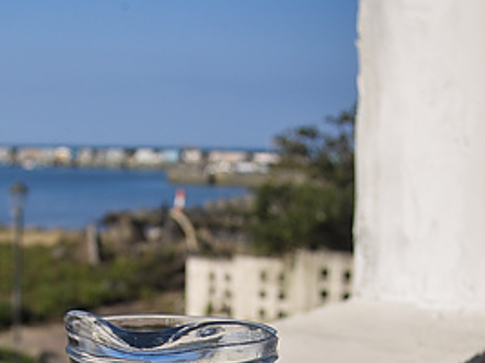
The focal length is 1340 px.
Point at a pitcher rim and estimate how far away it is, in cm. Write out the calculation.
Pixel: (168, 342)
Edge pixels: (68, 338), (277, 345)
Size in the image = √((277 − 68)² + (345 − 338)²) = 209 px
Physical size ≈ 9.5 cm
Distance = focal length × physical size / size in the image = 1340 × 9.5 / 209 = 60.9 cm
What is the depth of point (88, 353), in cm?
59.7
